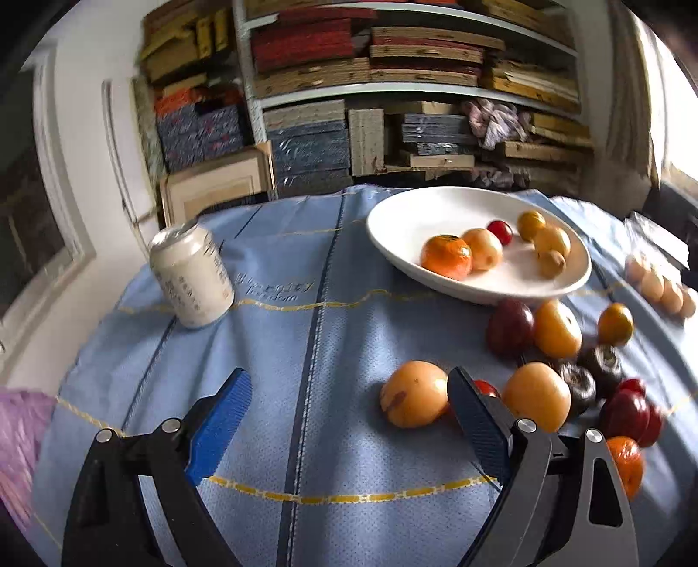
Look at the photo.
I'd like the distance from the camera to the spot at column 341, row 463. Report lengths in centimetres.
12.8 cm
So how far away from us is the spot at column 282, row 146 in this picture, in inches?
45.0 in
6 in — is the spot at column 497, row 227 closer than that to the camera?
nope
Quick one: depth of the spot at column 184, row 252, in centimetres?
18.7 cm
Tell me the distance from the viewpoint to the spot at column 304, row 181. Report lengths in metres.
1.261 m
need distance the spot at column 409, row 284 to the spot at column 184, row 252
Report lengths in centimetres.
19.8 cm
